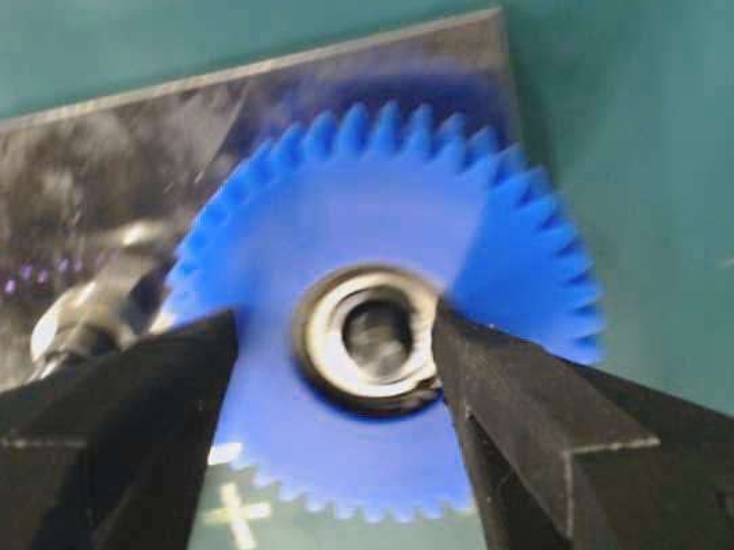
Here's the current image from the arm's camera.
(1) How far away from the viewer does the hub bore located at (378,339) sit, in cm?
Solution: 17.0
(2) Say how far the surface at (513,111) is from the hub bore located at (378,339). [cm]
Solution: 8.6
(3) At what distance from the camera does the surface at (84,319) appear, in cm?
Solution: 20.1
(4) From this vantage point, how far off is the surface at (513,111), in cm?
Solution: 22.7
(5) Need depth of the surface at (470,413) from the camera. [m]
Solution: 0.143
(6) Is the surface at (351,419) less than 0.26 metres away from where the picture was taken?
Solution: Yes
